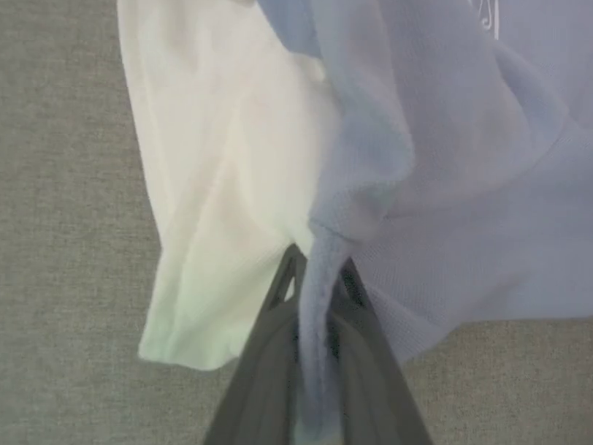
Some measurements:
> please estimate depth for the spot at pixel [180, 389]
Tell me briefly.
Estimated at 0.148 metres.
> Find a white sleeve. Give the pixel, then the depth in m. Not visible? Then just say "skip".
[215, 128], 0.141 metres
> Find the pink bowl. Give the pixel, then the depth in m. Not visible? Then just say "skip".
skip
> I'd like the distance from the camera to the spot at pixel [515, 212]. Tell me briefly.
0.170 metres, roughly.
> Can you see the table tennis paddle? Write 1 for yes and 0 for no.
0
